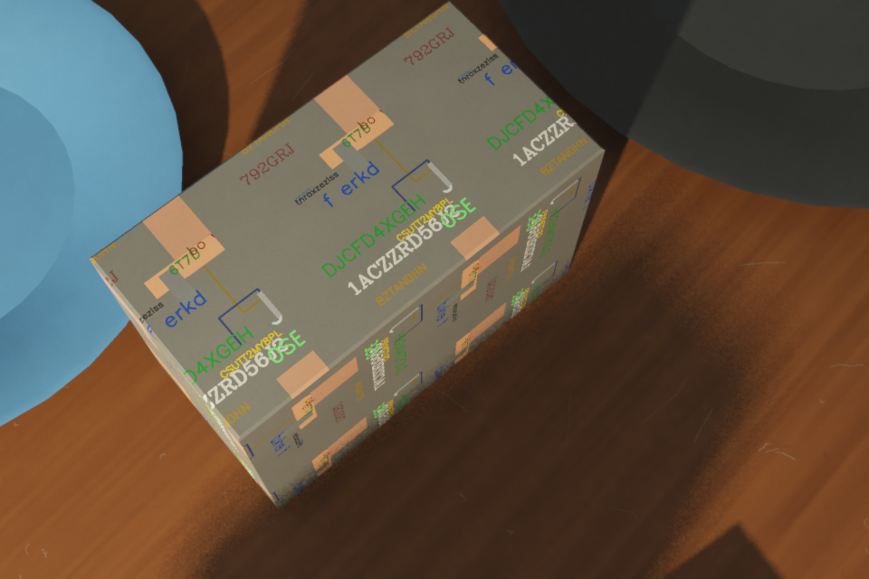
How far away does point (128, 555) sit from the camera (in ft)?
1.121

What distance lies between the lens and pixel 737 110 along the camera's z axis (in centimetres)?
38.9

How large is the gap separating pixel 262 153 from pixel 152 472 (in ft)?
0.373

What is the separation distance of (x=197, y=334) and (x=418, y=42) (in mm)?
99

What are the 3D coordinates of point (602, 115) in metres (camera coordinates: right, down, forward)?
(0.055, -0.057, 0.377)

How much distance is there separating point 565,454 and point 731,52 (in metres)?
0.158

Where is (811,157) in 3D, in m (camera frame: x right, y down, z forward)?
(0.124, -0.043, 0.378)

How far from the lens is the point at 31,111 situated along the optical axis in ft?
1.290

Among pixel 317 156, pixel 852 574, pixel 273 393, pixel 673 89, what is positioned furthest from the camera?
pixel 673 89

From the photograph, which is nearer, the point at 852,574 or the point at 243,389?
the point at 243,389

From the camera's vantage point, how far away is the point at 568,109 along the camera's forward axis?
1.314ft

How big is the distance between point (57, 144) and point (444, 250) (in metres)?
0.169

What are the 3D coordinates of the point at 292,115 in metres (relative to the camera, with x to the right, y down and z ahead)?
(-0.037, -0.046, 0.302)

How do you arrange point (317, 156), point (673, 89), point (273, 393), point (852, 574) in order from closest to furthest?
point (273, 393) < point (317, 156) < point (852, 574) < point (673, 89)

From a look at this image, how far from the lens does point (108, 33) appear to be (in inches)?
15.31

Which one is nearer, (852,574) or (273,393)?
(273,393)

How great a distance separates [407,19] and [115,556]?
0.209 m

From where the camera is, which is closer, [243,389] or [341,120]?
[243,389]

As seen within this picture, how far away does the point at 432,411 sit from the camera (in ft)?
1.179

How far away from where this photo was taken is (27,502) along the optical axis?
0.347 m

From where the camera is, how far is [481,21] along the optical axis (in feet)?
1.357

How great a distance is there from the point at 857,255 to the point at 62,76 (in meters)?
0.274

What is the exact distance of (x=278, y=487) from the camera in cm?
32.6
